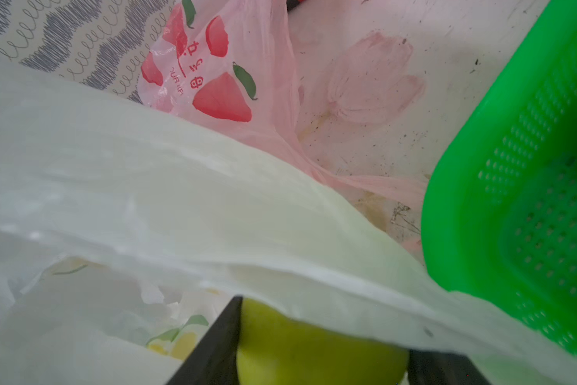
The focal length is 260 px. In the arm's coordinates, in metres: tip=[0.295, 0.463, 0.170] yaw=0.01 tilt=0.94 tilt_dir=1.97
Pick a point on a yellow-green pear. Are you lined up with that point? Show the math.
Yellow-green pear: pixel (313, 347)
Going straight down, the gripper lands at: (321, 308)
Gap right in the picture ≈ 0.007 m, after correcting for the viewing angle (in raw pixels, the point is left of the landing spot)
Gap up in the picture ≈ -0.007 m
Picture right, in the arm's axes = (cos(yaw), sin(yaw)) = (cos(0.01), sin(0.01)) = (1.000, 0.010)
Picture up, in the arm's axes = (-sin(yaw), cos(yaw)) = (-0.010, 1.000)
Move = gap right * picture right + gap up * picture up = 0.007 * (1.000, 0.010) + (-0.007) * (-0.010, 1.000) = (0.007, -0.007) m
Goal = tip + move = (0.295, 0.463) + (0.007, -0.007) = (0.302, 0.456) m
Length of the move = sqrt(0.007^2 + (-0.007)^2) = 0.010 m
Lined up (within 0.02 m)? 0.010 < 0.02, so yes
